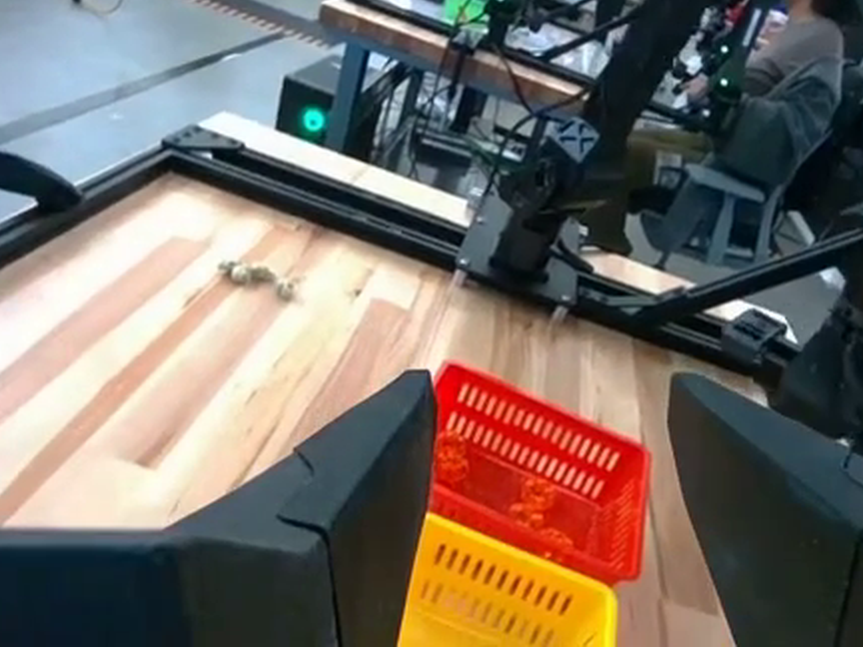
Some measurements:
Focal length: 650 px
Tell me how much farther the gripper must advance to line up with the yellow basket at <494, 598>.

Around 0.171 m.

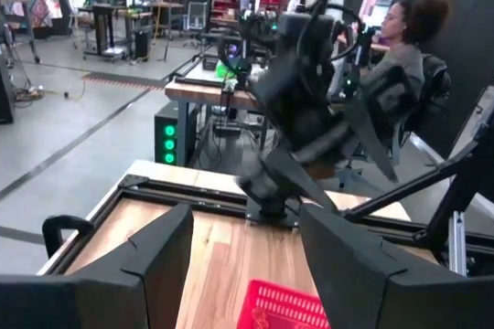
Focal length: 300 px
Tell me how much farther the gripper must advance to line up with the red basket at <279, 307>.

Around 0.277 m.

